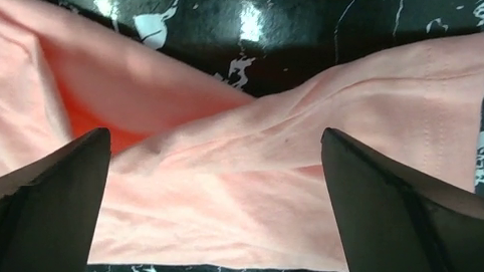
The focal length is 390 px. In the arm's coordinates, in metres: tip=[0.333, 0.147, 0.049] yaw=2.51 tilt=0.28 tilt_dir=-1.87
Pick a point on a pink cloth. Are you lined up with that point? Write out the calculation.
Pink cloth: pixel (4, 75)
Going straight down, the gripper lands at: (222, 84)
Offset right in the picture: about -0.098 m
Offset up in the picture: about 0.005 m
Picture right, in the arm's axes = (cos(yaw), sin(yaw)) = (cos(2.51), sin(2.51)) = (-0.807, 0.590)
Picture up, in the arm's axes = (-sin(yaw), cos(yaw)) = (-0.590, -0.807)
Move = offset right * picture right + offset up * picture up = -0.098 * (-0.807, 0.590) + 0.005 * (-0.590, -0.807) = (0.076, -0.062) m
Goal = tip + move = (0.333, 0.147) + (0.076, -0.062) = (0.409, 0.085) m
Distance to move = sqrt(0.076^2 + (-0.062)^2) = 0.098 m
Lined up (within 0.02 m)? 0.098 >= 0.02, so no
